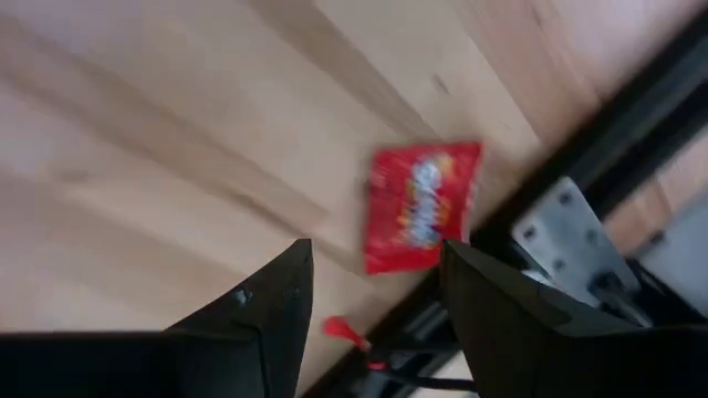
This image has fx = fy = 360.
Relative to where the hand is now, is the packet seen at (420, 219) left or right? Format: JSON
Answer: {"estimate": "right"}
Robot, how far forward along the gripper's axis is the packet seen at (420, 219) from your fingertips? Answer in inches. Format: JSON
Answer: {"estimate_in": 4}
